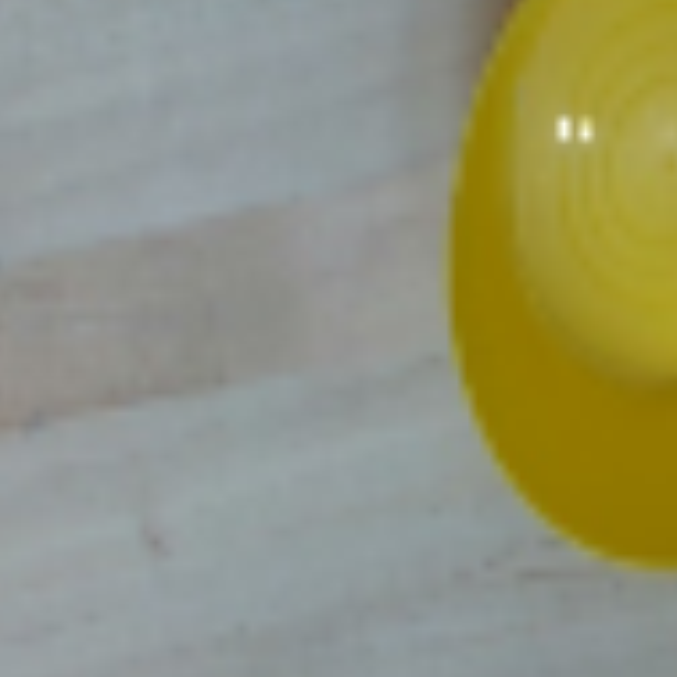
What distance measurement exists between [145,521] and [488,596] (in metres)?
0.095

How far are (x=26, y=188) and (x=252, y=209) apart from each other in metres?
0.054

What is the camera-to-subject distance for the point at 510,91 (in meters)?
0.312

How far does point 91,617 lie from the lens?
37.2cm

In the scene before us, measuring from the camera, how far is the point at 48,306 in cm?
34.2

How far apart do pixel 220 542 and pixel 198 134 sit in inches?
3.39

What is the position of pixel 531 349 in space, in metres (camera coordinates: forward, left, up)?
(0.327, -0.048, -0.002)

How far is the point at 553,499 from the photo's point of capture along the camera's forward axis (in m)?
0.317

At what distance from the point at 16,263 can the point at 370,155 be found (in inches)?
3.57

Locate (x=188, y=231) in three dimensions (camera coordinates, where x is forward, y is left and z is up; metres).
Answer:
(0.333, 0.037, 0.020)

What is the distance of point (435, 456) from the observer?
13.70 inches

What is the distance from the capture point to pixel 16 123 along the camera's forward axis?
32.7cm

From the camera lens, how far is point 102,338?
344mm

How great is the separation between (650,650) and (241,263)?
0.139m

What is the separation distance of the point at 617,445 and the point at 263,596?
0.340 ft

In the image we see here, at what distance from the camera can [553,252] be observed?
0.326m

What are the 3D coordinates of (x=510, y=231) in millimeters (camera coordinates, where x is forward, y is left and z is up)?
(322, -42, 20)

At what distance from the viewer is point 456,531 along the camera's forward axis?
355 mm
